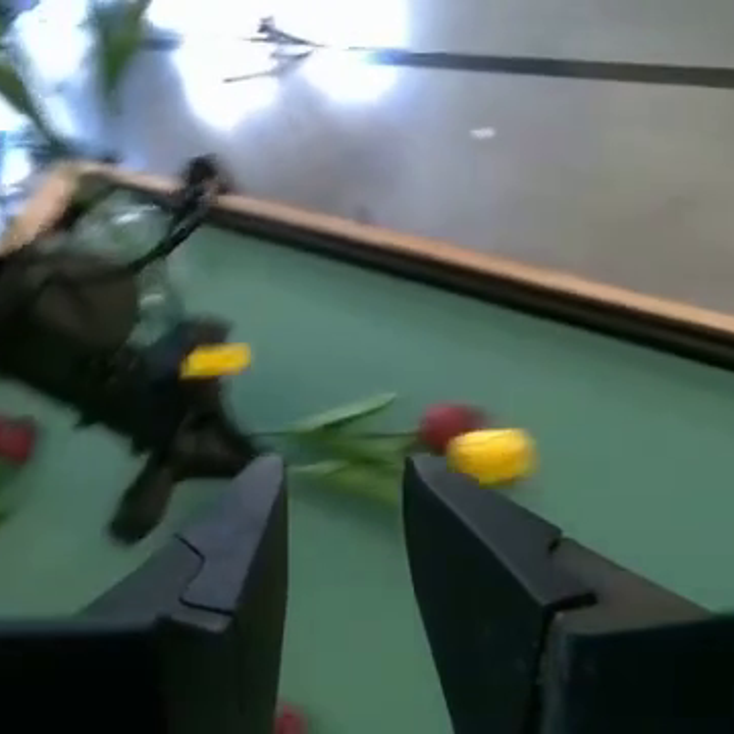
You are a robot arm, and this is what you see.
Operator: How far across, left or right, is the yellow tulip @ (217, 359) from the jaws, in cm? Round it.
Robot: left by 6cm
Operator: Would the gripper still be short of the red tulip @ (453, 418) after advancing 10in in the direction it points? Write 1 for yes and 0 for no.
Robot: 1
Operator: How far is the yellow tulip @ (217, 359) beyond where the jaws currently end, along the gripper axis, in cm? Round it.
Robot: about 30cm
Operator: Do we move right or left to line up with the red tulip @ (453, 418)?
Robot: right
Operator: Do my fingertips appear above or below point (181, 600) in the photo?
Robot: above
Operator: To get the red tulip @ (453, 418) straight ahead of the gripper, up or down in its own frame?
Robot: down
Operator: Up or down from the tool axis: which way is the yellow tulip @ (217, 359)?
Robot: down
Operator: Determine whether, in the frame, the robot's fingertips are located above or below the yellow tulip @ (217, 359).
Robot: below
